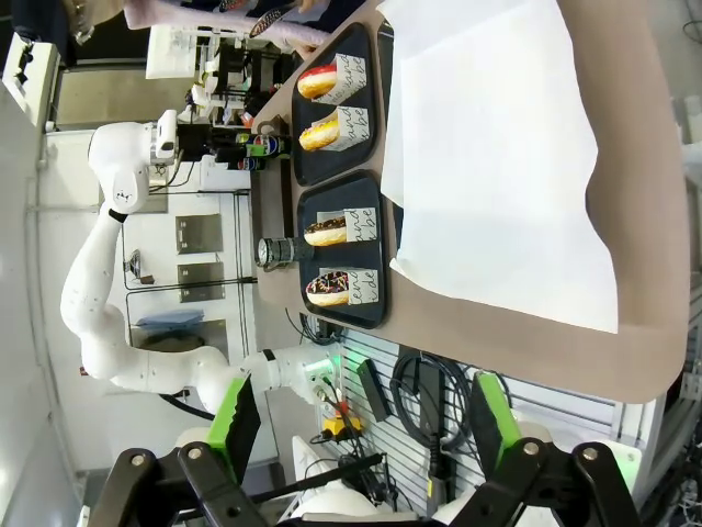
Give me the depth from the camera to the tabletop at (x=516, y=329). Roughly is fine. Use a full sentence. In this image, the depth of the tabletop at (x=516, y=329) is roughly 41 centimeters.
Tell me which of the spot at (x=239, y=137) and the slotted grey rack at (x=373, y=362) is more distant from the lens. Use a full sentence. Between the spot at (x=239, y=137) and the slotted grey rack at (x=373, y=362), the more distant from the lens is the slotted grey rack at (x=373, y=362).
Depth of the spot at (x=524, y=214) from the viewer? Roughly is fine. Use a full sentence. The range from the camera to the spot at (x=524, y=214) is 37 centimeters.
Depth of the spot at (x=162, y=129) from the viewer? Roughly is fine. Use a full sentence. From where the picture was taken, the spot at (x=162, y=129) is about 63 centimeters away.
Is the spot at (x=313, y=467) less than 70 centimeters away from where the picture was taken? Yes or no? no
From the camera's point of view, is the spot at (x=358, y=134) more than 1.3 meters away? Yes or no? no
